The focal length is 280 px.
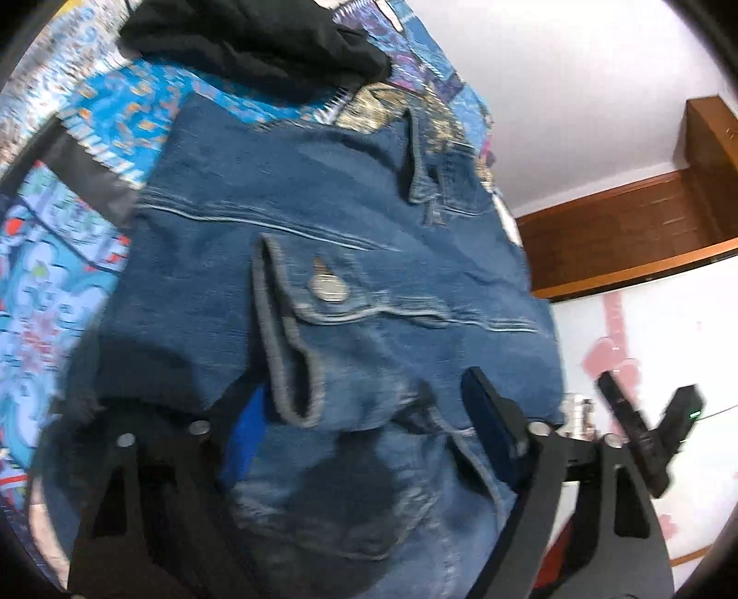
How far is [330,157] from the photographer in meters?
0.210

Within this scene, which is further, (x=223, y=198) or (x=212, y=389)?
(x=223, y=198)

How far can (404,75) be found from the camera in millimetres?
296

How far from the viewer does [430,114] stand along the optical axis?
0.300m

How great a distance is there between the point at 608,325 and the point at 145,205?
1.528 m

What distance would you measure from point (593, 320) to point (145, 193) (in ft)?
4.976

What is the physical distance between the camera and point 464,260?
27.2 cm

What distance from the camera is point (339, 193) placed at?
202 mm

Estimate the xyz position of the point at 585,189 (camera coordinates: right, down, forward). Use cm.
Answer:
(174.6, -87.4, 168.6)

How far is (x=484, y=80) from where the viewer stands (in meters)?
1.091

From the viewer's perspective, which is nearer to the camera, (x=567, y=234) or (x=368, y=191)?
(x=368, y=191)

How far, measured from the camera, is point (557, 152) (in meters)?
1.454

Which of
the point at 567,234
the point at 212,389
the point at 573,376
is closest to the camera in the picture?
the point at 212,389

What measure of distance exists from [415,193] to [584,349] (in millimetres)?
1281

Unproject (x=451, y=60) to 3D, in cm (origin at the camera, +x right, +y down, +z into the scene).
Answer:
(40.7, -119.6, 101.0)

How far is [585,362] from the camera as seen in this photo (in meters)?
1.007

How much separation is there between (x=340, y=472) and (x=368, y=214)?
0.176m

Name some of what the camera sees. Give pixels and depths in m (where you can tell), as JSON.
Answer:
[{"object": "patchwork bedspread", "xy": [55, 257]}, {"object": "blue denim jacket", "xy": [322, 240], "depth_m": 0.171}]
